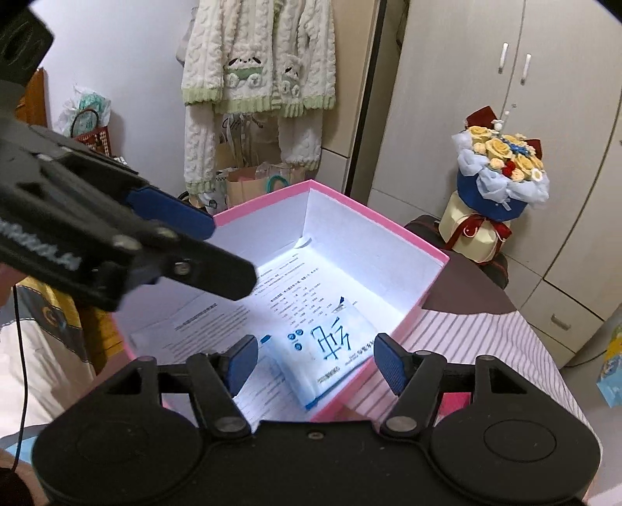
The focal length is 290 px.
> What's the depth to the knitted garment near column 257, row 74?
0.738 m
> I'd like to know the distance between the knitted garment near column 257, row 74 and point column 97, row 161.
0.846 m
> Roughly how far is point column 287, row 111 from point column 186, row 248 in the actual scene?
1.002 m
> Please determine how far apart point column 325, row 51 and point column 493, row 372 are.
1.093 m
> Give me the direct distance from point column 378, row 211 to point column 455, row 123.
0.440 m
